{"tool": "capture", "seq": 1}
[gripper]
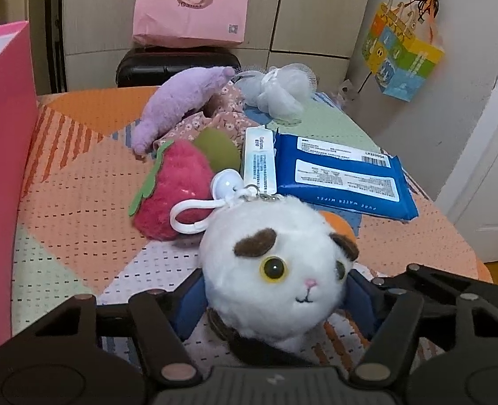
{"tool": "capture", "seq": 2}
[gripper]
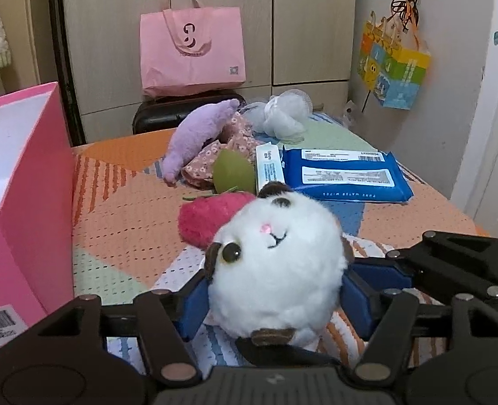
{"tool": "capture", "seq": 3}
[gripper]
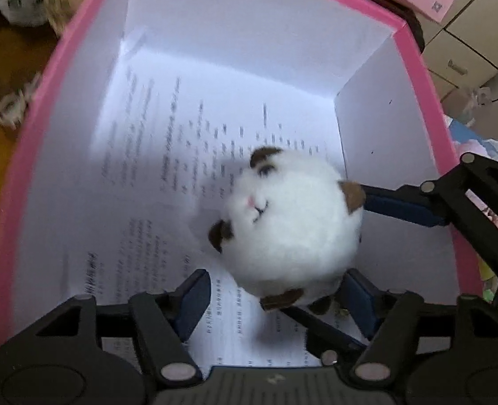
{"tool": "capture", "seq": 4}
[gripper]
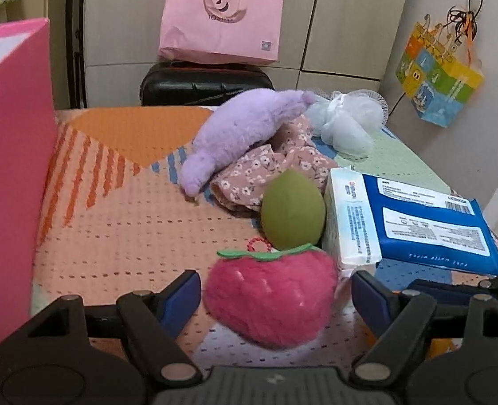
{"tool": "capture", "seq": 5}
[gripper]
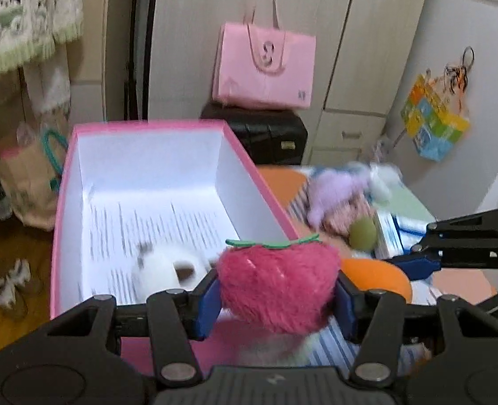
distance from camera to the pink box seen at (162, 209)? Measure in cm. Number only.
43.6
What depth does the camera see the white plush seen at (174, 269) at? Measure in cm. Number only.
27.6
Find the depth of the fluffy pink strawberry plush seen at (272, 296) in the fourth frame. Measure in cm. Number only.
13.6
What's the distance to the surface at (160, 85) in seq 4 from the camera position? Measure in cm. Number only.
76.3
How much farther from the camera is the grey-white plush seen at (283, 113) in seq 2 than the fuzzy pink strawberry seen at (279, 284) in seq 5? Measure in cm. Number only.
27.4
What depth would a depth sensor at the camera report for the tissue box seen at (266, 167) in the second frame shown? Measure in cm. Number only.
28.0
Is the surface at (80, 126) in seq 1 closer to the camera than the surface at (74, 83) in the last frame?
Yes
